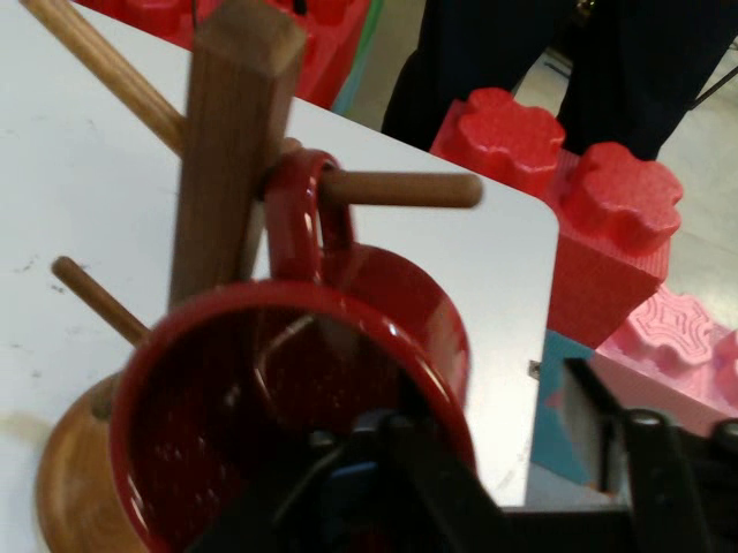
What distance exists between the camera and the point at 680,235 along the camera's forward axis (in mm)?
1655

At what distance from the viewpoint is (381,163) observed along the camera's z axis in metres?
0.648

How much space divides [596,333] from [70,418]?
2.159ft

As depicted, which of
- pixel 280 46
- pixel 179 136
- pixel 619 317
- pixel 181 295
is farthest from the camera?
pixel 619 317

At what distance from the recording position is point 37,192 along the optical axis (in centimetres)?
52.6

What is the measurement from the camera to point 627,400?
0.955 m

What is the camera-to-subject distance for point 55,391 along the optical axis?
436 millimetres

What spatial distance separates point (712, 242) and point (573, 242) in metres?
1.059

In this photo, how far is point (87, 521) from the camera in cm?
37.6

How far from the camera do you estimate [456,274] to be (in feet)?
1.929

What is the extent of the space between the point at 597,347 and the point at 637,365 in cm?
6.2

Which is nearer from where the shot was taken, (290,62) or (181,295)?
(290,62)

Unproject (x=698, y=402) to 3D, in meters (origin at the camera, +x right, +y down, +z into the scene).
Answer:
(0.425, 0.165, 0.912)

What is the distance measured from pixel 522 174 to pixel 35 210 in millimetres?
489

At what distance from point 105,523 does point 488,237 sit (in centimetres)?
38.9

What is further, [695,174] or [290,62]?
[695,174]

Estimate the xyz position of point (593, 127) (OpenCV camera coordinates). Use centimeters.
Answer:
(29.2, -19.4, 91.7)

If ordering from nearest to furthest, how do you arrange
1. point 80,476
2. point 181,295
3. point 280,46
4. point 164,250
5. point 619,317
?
point 280,46, point 181,295, point 80,476, point 164,250, point 619,317

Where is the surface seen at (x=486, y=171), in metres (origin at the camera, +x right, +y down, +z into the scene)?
(0.130, -0.117, 0.781)

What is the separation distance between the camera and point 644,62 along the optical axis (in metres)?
0.832

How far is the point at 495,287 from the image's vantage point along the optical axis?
0.591m

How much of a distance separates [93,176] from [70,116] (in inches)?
2.76

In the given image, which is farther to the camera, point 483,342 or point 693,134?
point 693,134
